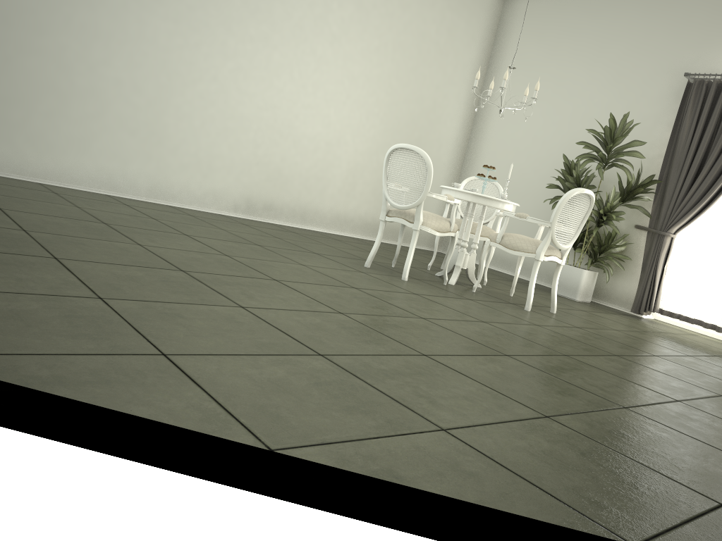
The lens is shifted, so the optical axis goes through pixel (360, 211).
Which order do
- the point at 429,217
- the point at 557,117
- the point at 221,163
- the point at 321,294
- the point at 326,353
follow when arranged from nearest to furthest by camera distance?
the point at 326,353 < the point at 321,294 < the point at 429,217 < the point at 221,163 < the point at 557,117

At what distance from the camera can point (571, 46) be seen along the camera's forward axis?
7968mm

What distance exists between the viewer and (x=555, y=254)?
202 inches

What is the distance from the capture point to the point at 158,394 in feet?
5.21

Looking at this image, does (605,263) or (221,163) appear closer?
(221,163)

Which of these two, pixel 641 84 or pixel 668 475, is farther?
pixel 641 84

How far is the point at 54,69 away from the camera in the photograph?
533 centimetres

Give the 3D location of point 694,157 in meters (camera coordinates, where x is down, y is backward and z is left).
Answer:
(-0.56, -6.47, -3.46)

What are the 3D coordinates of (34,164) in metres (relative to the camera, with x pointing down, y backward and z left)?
(-0.41, -5.37, 2.82)

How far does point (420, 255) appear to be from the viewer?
7649mm

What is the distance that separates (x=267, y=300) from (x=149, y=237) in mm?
1375

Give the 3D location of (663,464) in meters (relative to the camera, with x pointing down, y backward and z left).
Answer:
(0.82, -2.03, -0.98)

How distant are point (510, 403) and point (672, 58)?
6.07m

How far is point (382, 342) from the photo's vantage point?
8.95 feet

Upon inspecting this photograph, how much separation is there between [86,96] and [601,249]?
5464 millimetres

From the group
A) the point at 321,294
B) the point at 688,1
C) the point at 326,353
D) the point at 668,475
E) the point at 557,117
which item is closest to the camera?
the point at 668,475

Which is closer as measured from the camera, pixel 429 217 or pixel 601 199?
pixel 429 217

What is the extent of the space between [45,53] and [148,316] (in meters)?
3.96

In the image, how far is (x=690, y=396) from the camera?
3.20 metres

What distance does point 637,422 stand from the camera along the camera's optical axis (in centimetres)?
246

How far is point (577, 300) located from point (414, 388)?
509cm

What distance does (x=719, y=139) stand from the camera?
624cm

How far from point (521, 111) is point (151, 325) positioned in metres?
7.07
